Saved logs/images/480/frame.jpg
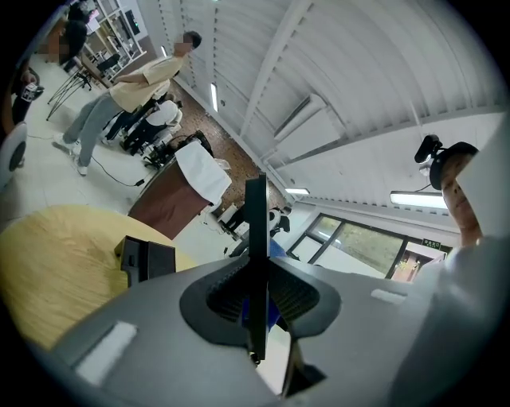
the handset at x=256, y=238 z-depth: 0.11 m.
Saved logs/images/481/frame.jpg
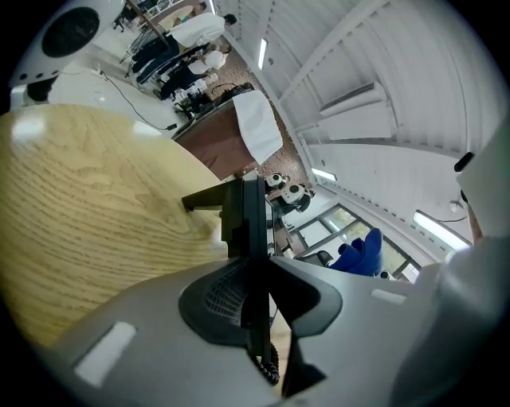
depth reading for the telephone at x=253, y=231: 0.10 m.
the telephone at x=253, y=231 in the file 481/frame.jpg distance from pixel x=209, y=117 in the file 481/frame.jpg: 0.80 m.
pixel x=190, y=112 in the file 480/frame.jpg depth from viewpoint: 3.63 m.
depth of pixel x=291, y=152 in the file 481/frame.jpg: 4.14 m.
